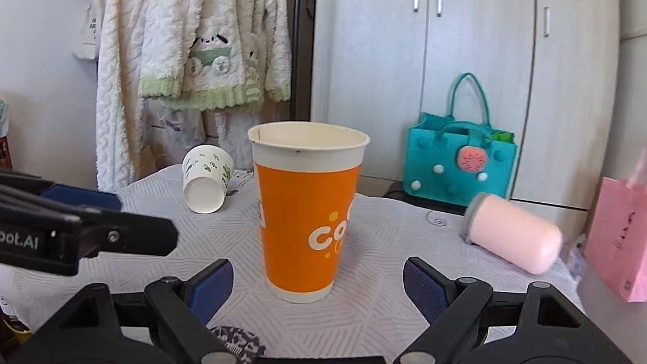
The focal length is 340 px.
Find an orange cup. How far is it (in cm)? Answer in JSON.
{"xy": [308, 212], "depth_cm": 23.4}
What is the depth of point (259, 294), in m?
0.28
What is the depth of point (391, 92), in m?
1.01
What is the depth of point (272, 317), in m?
0.25
